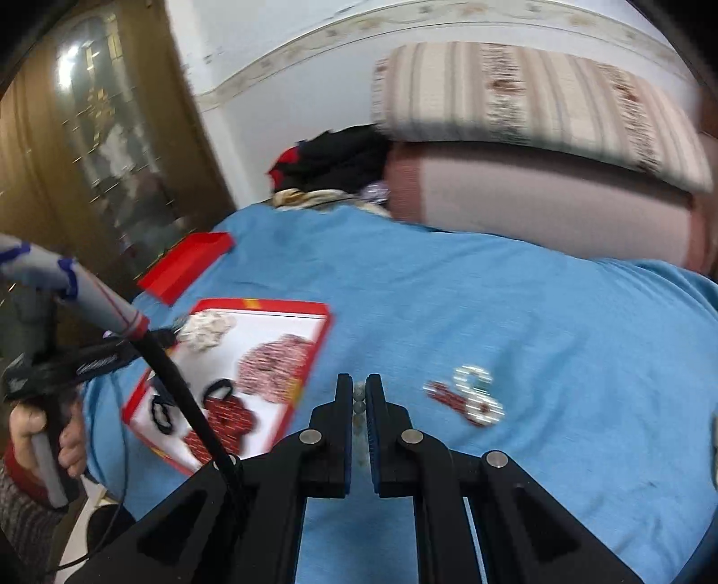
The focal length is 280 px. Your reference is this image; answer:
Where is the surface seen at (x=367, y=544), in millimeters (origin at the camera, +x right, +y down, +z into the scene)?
(11, 194, 167)

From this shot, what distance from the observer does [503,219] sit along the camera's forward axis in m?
0.449

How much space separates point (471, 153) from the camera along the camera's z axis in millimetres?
426

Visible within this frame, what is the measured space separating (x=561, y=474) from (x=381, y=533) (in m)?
0.170

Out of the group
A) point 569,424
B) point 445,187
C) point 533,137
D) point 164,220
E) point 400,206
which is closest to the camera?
point 569,424

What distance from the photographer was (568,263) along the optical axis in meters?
0.362

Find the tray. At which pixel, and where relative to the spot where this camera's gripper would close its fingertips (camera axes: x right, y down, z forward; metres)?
[314, 310], offset (-0.054, -0.036, 0.238)

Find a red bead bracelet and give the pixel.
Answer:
[470, 394]

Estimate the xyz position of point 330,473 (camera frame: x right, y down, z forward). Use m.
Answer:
(-0.006, 0.044, 0.065)

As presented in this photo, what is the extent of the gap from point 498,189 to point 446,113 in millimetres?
168

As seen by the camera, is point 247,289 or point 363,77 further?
point 363,77

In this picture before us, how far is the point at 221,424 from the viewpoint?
24.9 cm

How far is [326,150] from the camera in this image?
2.183ft

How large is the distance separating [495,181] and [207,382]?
0.575m

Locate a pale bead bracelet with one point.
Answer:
(360, 407)

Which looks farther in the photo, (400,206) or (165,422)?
(400,206)

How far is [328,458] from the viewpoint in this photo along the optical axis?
0.072 m

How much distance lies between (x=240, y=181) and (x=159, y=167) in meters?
0.409

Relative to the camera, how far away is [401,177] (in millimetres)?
530

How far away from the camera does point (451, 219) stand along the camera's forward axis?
1.663 feet

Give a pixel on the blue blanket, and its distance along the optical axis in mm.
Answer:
[494, 305], 330 mm
